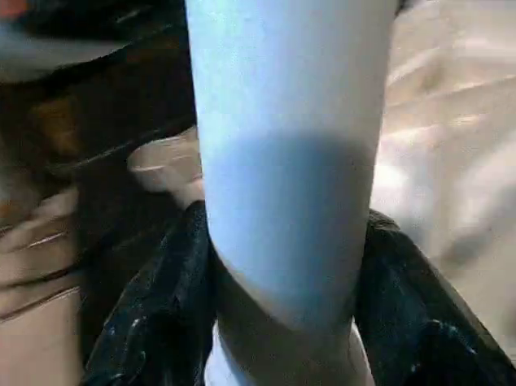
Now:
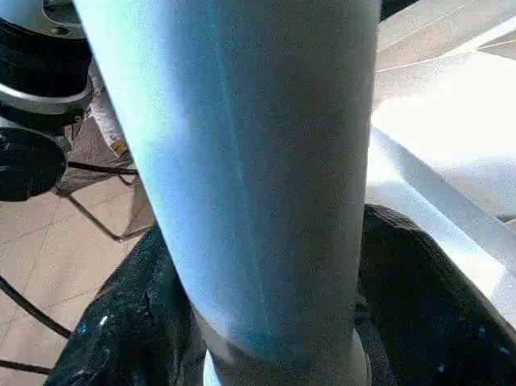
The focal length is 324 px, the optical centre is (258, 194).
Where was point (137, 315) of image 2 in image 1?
on the gripper
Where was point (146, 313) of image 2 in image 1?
on the gripper
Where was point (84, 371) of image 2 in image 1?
on the gripper
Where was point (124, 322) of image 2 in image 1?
on the gripper
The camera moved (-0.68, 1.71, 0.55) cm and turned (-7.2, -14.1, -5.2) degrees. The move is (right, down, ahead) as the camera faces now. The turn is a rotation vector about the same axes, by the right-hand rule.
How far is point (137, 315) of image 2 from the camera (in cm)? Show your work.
Same point in image 1: it moves with the camera, so can't triangulate
Estimated depth ≈ 6.0 cm
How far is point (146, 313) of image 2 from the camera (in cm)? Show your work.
Same point in image 1: it moves with the camera, so can't triangulate
Estimated depth ≈ 6.2 cm
